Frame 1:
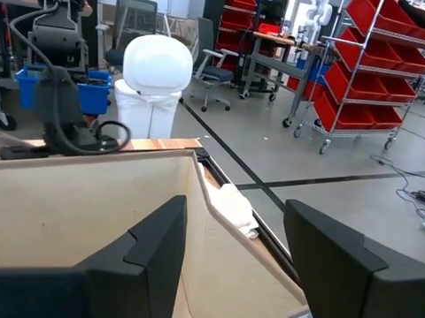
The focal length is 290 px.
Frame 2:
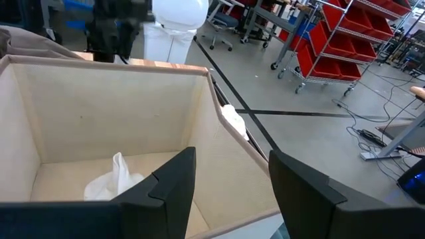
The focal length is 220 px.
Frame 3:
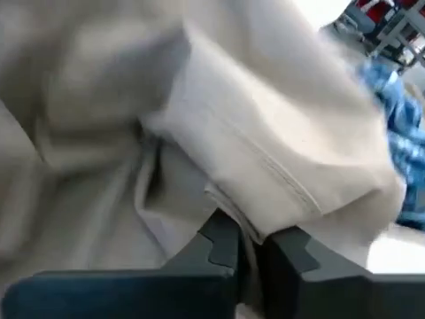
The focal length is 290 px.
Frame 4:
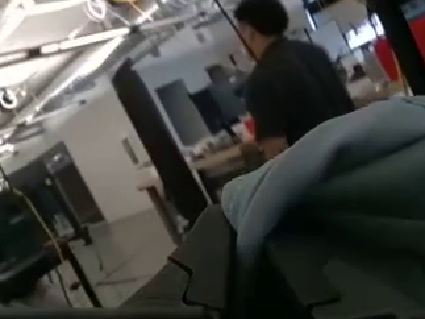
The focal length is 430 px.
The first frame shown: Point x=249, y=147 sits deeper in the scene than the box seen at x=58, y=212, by 8.3ft.
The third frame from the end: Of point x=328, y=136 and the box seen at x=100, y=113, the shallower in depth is the box seen at x=100, y=113.
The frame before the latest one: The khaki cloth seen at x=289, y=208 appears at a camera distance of 0.3ft.
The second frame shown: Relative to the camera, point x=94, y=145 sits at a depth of 1.2ft.
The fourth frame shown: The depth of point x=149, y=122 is 5.5ft.
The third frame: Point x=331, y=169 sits 0.3ft from the camera.
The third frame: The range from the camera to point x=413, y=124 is 1.0ft.
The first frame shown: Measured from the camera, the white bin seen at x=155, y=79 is 5.9ft away.
